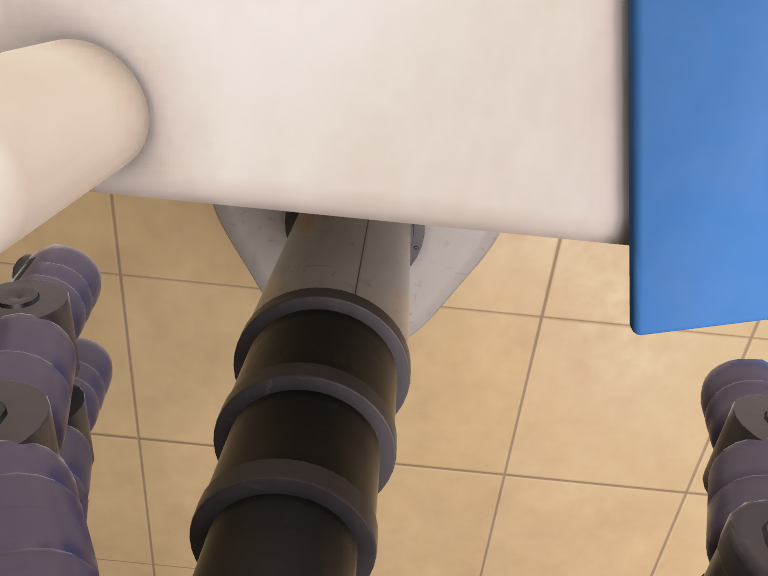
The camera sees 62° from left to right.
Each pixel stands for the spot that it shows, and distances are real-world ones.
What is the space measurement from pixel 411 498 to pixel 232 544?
115.1cm

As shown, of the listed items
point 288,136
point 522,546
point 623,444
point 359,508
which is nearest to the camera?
point 288,136

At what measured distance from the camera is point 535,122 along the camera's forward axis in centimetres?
29.0

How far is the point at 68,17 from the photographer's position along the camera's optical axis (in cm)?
27.8

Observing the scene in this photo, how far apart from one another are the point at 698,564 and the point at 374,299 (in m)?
1.36

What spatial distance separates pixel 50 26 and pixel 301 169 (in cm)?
12.5

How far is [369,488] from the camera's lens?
15.83 inches

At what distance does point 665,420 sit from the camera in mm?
1300

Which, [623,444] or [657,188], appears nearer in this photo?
[657,188]

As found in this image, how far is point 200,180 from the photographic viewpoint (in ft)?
1.02

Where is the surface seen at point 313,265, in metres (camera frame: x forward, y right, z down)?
(0.573, -0.064, -0.020)

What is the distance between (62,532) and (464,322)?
118.2 cm

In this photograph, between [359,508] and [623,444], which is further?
[623,444]

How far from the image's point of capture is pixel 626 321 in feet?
3.93

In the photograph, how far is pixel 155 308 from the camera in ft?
4.04

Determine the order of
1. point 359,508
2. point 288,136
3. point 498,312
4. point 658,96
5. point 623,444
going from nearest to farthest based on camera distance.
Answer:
point 658,96, point 288,136, point 359,508, point 498,312, point 623,444

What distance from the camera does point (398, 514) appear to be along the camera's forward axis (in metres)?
1.45

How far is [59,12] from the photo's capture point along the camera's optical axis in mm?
278

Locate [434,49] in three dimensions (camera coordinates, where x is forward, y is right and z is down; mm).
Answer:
(278, 22, -104)

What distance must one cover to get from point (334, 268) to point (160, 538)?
124.2 centimetres

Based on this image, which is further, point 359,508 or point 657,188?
point 359,508

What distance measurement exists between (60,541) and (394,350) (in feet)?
1.61

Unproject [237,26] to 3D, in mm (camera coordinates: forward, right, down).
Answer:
(277, -64, -114)
